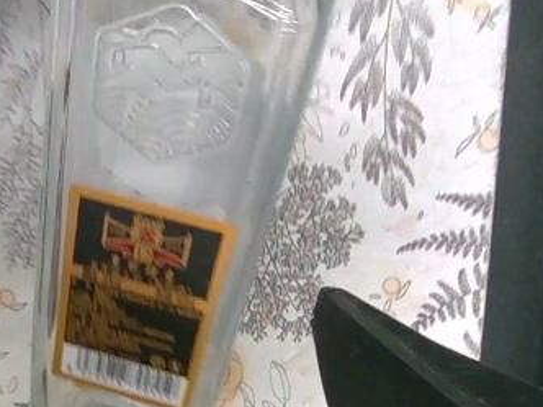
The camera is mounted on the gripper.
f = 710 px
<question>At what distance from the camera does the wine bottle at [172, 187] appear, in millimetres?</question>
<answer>178 mm.</answer>
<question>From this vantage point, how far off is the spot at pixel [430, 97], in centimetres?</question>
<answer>That's 31.6 cm.</answer>
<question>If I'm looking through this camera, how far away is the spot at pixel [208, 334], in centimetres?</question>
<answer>Depth: 20.3 cm.</answer>
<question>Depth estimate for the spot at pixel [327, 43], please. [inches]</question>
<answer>Maybe 12.5 in.</answer>
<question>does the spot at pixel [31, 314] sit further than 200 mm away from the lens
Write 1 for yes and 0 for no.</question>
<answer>1</answer>
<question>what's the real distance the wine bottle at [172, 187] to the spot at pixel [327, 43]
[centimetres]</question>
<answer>It comes to 16.1 cm.</answer>
